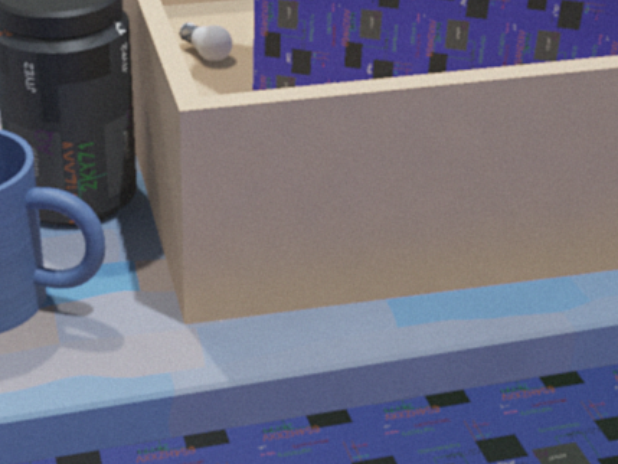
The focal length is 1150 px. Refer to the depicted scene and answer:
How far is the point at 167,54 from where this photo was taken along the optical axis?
0.546m

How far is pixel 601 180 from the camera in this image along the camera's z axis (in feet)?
1.920

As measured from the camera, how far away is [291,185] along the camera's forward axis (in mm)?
537

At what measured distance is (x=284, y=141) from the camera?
0.523 meters

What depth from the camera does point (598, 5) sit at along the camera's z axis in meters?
0.653

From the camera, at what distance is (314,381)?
548mm

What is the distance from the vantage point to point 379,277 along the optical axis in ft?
1.911

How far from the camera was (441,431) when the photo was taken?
5.317 feet

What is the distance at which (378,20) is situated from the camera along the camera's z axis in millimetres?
688
